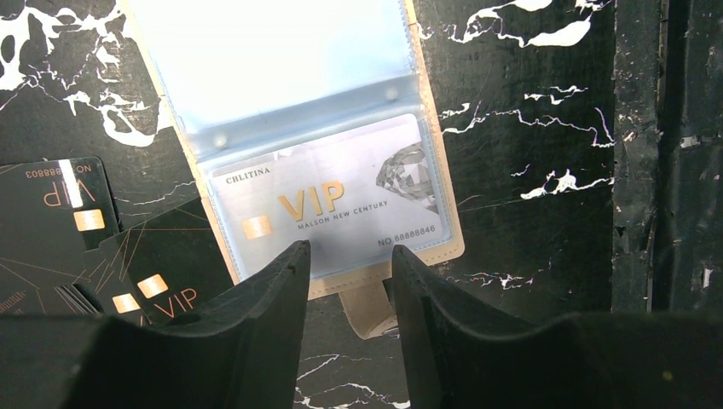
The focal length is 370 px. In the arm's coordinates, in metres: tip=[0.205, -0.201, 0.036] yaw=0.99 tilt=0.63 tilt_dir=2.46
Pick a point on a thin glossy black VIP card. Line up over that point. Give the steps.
Thin glossy black VIP card: at (164, 251)
Spot straight below the gripper: (347, 241)
Gap right in the picture ≈ -0.081 m
Gap up in the picture ≈ -0.006 m
Picture right, in the arm's axes = (cos(yaw), sin(yaw)) = (cos(0.99), sin(0.99)) = (0.549, 0.836)
Picture up, in the arm's axes = (-sin(yaw), cos(yaw)) = (-0.836, 0.549)
Move = gap right × picture right + gap up × picture up = -0.081 × (0.549, 0.836) + (-0.006) × (-0.836, 0.549) = (-0.039, -0.071) m
Goal = tip + move = (0.205, -0.201) + (-0.039, -0.071) = (0.166, -0.272) m
Distance to move = √((-0.039)² + (-0.071)²) = 0.081 m
Lined up before moving (within 0.02 m)? 0.081 ≥ 0.02, so no
